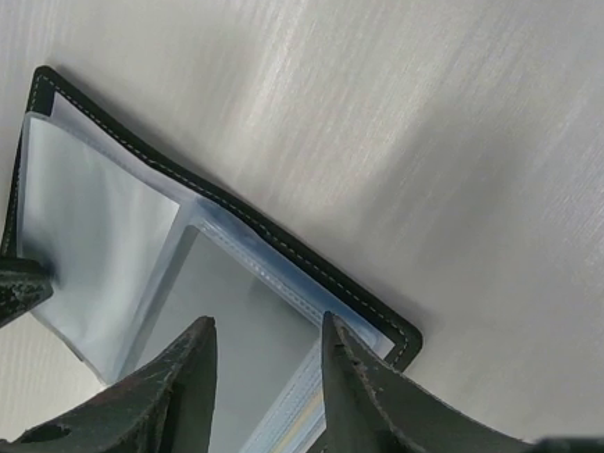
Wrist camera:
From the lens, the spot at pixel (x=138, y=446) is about 6.7 centimetres away.
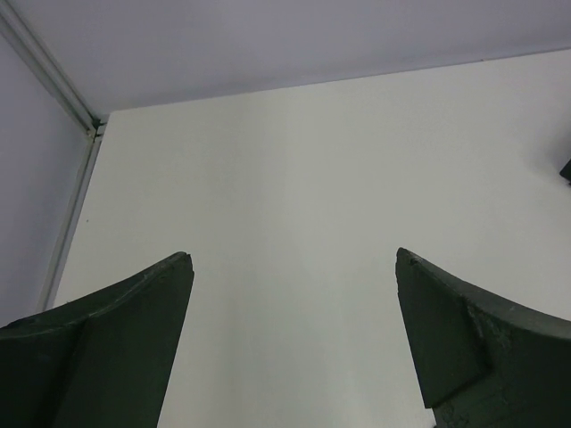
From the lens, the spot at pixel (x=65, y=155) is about 61.7 centimetres away.
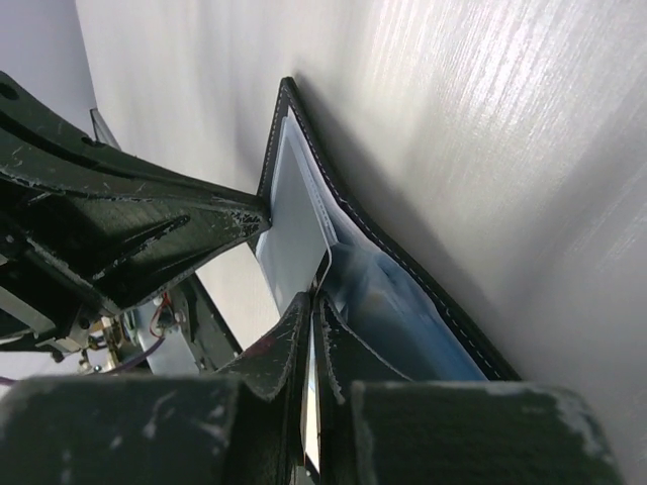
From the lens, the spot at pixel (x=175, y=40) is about 23.6 centimetres away.
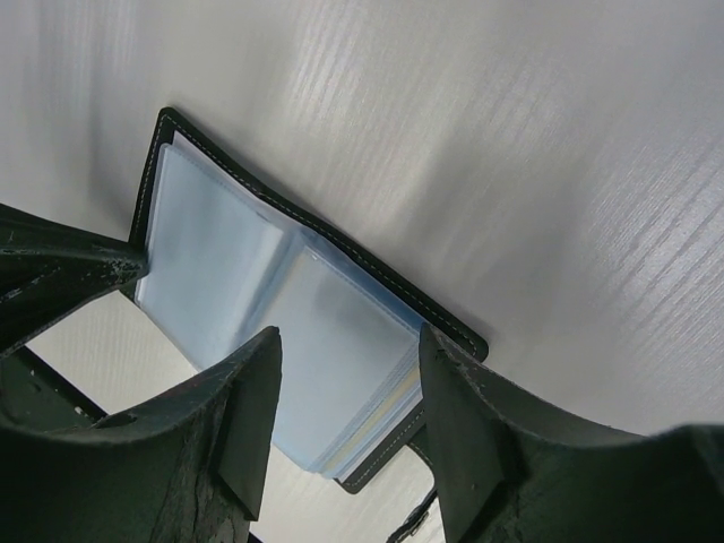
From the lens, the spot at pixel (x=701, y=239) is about 11.9 centimetres away.
